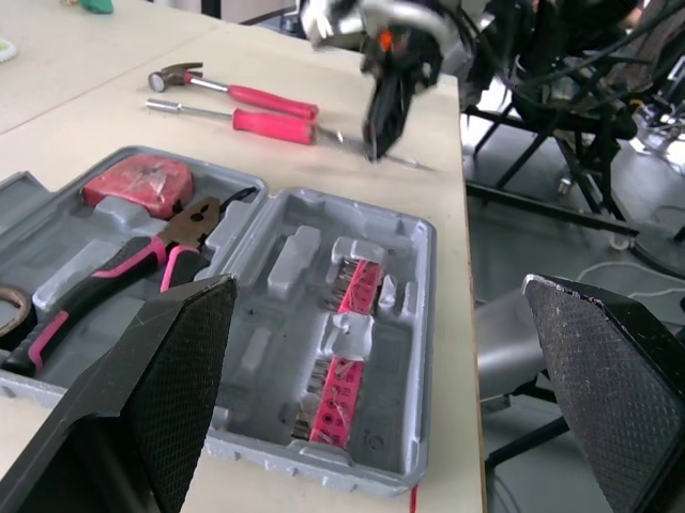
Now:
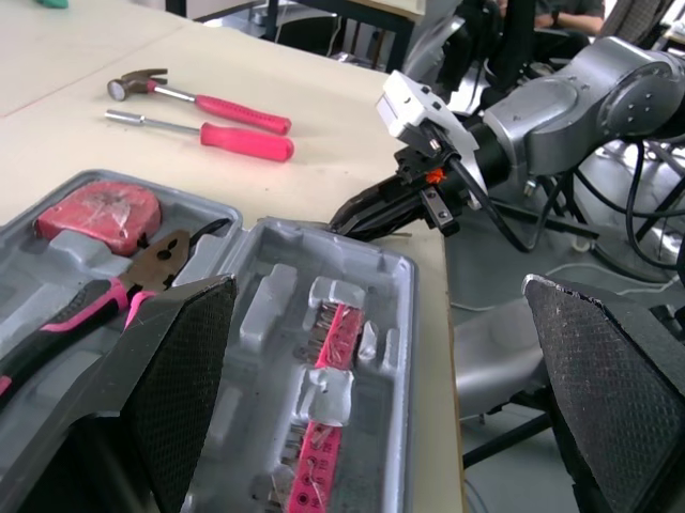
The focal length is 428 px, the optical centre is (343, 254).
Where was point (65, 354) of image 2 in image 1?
[112, 298]
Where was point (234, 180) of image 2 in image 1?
[260, 158]
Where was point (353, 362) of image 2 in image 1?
[374, 310]
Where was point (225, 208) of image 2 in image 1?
[251, 179]
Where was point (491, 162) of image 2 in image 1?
moved
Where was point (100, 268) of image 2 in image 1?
[140, 229]
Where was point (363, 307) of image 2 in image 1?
[382, 262]
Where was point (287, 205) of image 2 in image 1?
[310, 180]
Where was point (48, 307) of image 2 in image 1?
[97, 258]
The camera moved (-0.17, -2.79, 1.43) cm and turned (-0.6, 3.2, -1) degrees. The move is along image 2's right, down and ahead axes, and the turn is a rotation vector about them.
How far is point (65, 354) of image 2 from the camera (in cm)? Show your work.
In image 1: (112, 298)
Lens distortion: small
Corrected for the turn = (112, 298) rotated by (0.6, -3.2, 1) degrees = (80, 290)
Shift in y = 290 - 354 = -64 px
Pixels from centre = 290 - 254 = 36 px
Depth = (focal length × move down - pixels from centre × move ahead) / shift = (428 × (-2.79) - 36 × 1.43) / (-64) = (-1194.12 - 51.48) / (-64) = -1245.6 / (-64) = 19.5 cm
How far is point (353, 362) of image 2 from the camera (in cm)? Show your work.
In image 1: (374, 310)
Lens distortion: small
Corrected for the turn = (374, 310) rotated by (0.6, -3.2, 1) degrees = (349, 306)
Shift in y = 306 - 362 = -56 px
Pixels from centre = 306 - 254 = 52 px
Depth = (focal length × move down - pixels from centre × move ahead) / shift = (428 × (-2.79) - 52 × 1.43) / (-56) = (-1194.12 - 74.36) / (-56) = -1268.48 / (-56) = 22.7 cm
